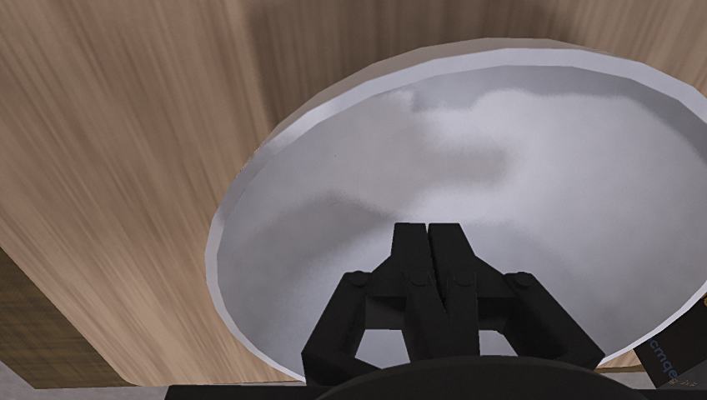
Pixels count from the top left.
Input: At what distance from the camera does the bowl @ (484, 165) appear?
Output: around 0.149 meters
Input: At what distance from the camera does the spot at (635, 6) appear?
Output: around 0.118 meters
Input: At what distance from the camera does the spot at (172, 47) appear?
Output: around 0.123 meters
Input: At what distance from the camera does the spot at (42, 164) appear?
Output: around 0.151 meters
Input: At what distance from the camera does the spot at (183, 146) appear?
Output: around 0.146 meters
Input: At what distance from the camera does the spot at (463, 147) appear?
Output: around 0.144 meters
